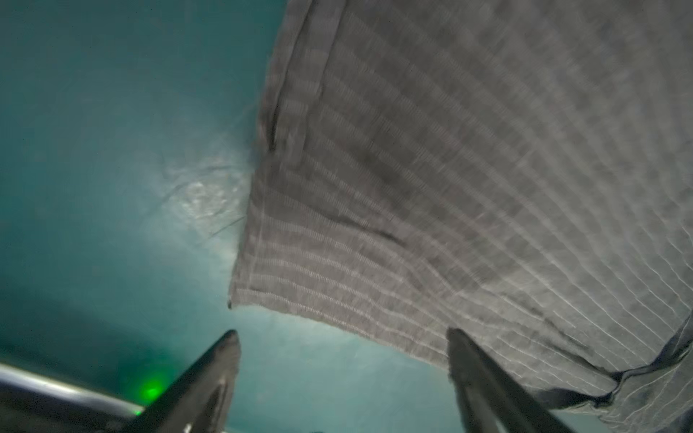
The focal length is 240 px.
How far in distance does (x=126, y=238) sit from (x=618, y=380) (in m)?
0.43

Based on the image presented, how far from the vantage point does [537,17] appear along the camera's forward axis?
0.12 meters

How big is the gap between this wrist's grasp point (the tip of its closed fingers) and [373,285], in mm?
67

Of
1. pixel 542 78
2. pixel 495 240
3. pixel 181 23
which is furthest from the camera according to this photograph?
pixel 495 240

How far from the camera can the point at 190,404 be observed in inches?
2.73

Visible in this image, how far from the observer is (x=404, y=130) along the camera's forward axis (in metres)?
0.13

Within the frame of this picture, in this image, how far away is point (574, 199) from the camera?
15.0 centimetres

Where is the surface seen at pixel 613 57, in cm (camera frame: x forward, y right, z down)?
(12.6, 14.1, -7.5)

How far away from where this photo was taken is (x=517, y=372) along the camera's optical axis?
0.21 metres

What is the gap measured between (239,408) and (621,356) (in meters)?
0.34

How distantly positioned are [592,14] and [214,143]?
192 millimetres

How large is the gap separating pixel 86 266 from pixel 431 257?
0.626 ft

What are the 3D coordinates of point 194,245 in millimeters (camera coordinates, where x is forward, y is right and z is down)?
(129, -79, 17)

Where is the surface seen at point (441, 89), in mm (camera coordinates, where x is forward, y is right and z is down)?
(122, 50, -58)

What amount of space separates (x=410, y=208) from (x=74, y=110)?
0.535ft

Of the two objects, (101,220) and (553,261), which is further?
(553,261)

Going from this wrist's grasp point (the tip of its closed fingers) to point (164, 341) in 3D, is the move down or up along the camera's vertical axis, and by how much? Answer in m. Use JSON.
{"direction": "down", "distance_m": 0.021}

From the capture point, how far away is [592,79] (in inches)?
5.02

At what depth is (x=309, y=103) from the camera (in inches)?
4.60

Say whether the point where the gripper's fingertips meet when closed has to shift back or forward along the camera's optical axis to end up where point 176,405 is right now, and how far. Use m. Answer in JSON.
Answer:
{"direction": "back", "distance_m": 0.030}

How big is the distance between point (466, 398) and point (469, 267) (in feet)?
0.30

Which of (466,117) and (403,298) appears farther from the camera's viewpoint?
(403,298)

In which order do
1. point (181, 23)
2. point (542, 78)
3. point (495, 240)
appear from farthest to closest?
point (495, 240), point (542, 78), point (181, 23)

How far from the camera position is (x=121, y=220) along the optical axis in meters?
0.12

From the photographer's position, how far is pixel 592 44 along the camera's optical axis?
12.2 centimetres

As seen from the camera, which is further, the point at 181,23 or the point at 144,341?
the point at 144,341

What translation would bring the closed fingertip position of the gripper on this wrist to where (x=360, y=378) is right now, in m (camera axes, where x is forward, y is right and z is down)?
(0.088, 0.013, 0.066)
